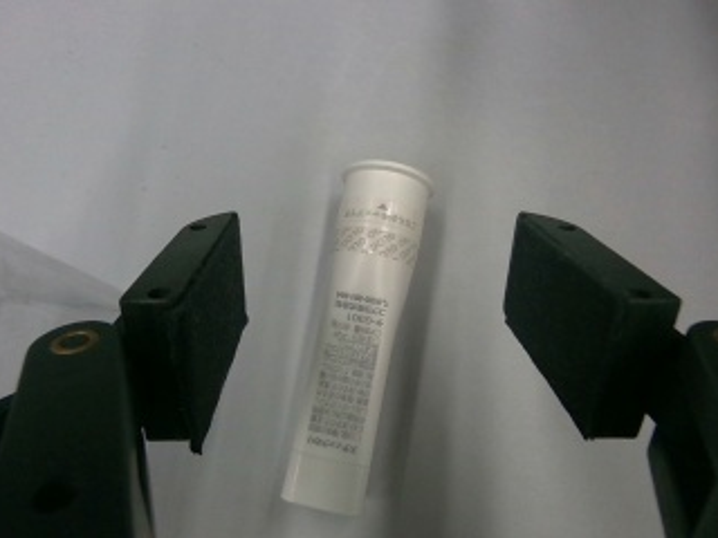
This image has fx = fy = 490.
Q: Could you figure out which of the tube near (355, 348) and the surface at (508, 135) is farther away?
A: the surface at (508, 135)
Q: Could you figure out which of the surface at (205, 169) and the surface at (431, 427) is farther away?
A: the surface at (205, 169)
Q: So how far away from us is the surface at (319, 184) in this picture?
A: 15.8 centimetres
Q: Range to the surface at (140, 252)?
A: 15.4 centimetres
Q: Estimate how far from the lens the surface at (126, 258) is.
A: 15.4 centimetres
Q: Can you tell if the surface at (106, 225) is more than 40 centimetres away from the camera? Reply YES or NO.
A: NO
